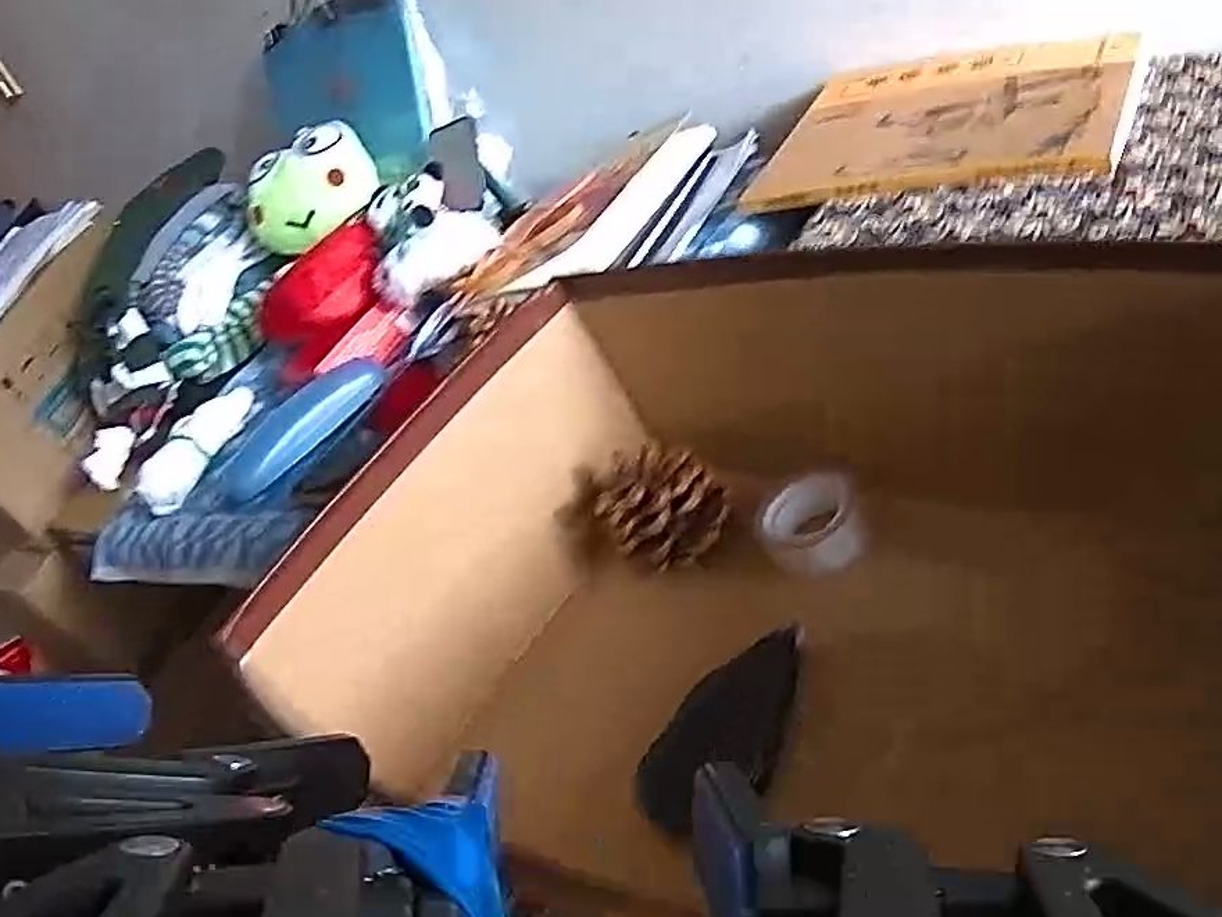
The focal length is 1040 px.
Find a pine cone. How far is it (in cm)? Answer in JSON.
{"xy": [661, 506], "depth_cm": 41.7}
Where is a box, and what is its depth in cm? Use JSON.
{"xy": [1125, 468], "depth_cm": 31.3}
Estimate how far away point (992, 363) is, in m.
0.320
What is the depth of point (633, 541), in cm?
42.7
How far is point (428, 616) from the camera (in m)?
0.402
